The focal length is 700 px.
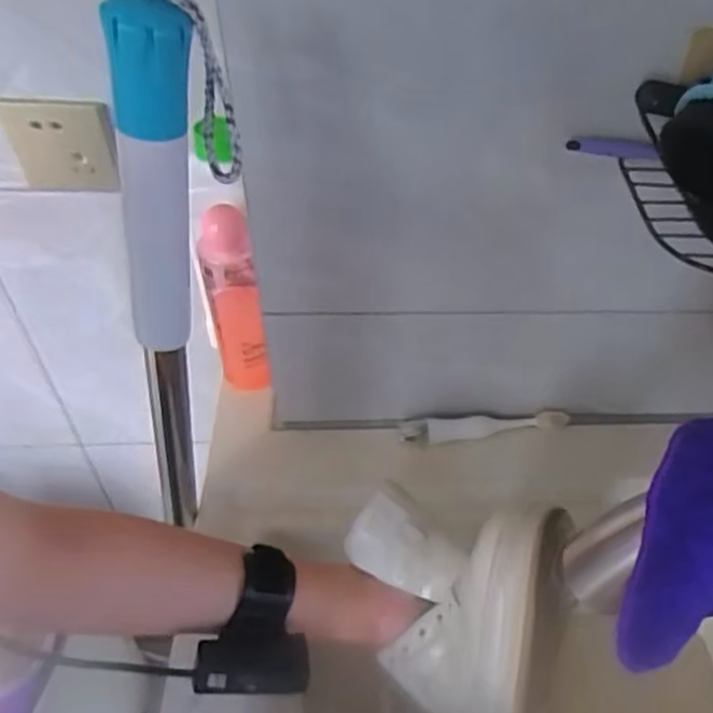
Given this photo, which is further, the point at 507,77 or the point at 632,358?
the point at 632,358

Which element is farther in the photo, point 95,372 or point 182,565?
point 95,372

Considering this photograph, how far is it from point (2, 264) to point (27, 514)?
450mm

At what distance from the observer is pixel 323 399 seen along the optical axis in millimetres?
671

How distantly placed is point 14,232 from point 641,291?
2.047 ft

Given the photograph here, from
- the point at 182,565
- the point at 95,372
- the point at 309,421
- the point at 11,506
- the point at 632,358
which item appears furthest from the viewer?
the point at 95,372

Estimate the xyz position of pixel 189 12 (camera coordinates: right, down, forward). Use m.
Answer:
(-0.078, -0.165, 0.355)

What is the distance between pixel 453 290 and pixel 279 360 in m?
0.171

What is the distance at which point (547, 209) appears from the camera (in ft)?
1.687

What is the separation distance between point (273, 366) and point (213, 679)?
27.6 centimetres

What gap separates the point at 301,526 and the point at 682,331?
389 millimetres

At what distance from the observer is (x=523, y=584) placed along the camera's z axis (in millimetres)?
434

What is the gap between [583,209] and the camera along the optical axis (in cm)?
51.2

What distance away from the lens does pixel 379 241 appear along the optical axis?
0.552m

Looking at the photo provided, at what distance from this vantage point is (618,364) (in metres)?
0.638

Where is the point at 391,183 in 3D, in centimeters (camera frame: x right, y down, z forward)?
(2.8, -12.7, 51.9)

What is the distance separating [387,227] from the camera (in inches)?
21.41

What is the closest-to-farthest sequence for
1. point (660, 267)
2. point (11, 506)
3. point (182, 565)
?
point (11, 506), point (182, 565), point (660, 267)

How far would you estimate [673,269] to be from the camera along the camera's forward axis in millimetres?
546

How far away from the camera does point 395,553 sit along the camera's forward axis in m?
0.520

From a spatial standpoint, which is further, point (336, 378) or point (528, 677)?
point (336, 378)

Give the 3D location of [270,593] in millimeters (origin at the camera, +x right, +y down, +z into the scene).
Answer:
(-56, 163, 484)

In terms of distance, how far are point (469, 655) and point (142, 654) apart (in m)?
1.177
